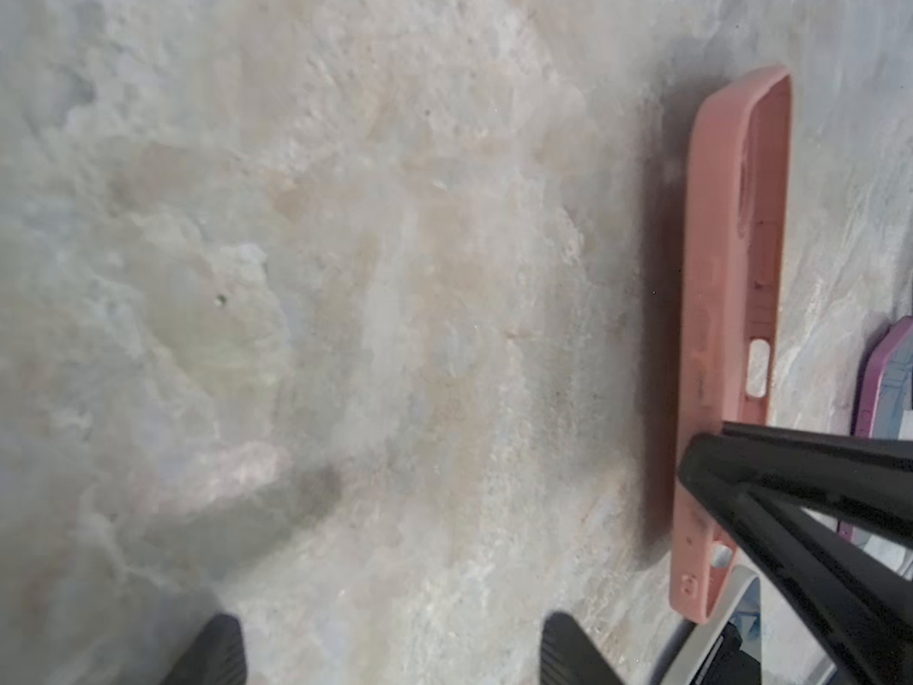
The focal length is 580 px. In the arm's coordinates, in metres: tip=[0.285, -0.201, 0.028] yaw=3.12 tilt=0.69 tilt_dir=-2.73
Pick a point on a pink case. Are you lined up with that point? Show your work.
Pink case: at (745, 117)
Where the gripper would land, going straight down: (326, 586)
Offset right in the picture: about 0.098 m
Offset up in the picture: about 0.084 m
Picture right, in the arm's axes = (cos(yaw), sin(yaw)) = (cos(3.12), sin(3.12)) = (-1.000, 0.022)
Picture up, in the arm's axes = (-sin(yaw), cos(yaw)) = (-0.022, -1.000)
Move = offset right * picture right + offset up * picture up = 0.098 * (-1.000, 0.022) + 0.084 * (-0.022, -1.000) = (-0.100, -0.082) m
Goal = tip + move = (0.285, -0.201) + (-0.100, -0.082) = (0.185, -0.283) m
Length of the move = sqrt((-0.100)^2 + (-0.082)^2) = 0.129 m
Lined up (within 0.02 m)? 0.129 >= 0.02, so no
